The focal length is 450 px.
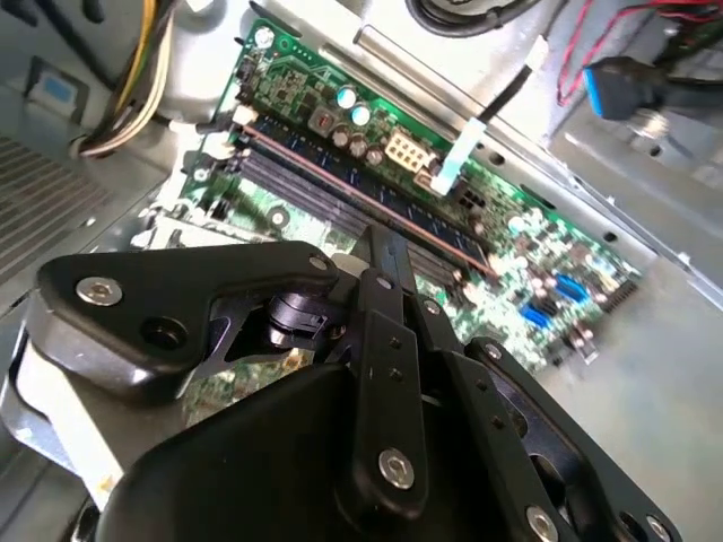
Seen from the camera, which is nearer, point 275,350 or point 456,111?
point 275,350

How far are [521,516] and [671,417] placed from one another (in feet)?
0.647

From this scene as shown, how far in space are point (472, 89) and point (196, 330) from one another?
0.639 feet

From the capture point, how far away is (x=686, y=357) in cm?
21.8

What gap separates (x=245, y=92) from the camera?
7.97 inches

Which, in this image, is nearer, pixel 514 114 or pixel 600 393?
pixel 514 114

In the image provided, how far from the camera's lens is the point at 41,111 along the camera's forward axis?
0.215 m

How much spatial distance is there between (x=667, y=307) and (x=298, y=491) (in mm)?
249

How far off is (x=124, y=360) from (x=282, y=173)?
0.169 metres

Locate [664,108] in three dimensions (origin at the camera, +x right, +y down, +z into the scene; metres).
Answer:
(0.106, -0.056, 0.155)

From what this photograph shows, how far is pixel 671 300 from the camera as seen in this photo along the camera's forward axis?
0.780 feet

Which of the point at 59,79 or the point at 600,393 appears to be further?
the point at 600,393

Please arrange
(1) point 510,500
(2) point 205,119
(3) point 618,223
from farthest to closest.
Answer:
(3) point 618,223, (2) point 205,119, (1) point 510,500

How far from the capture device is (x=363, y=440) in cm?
6.4

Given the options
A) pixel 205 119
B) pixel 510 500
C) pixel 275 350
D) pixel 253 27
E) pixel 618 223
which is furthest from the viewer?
pixel 618 223

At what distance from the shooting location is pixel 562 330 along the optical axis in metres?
0.277

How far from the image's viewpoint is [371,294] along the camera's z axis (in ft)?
0.368

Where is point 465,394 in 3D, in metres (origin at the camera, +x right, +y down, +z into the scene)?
(0.020, 0.024, 0.085)

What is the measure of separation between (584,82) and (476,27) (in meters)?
0.064

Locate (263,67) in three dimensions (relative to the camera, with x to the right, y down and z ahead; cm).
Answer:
(-4.4, -9.2, 20.1)

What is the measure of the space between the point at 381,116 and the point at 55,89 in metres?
0.158

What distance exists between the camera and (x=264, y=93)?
8.11 inches

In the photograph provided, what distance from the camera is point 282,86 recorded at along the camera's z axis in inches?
8.04
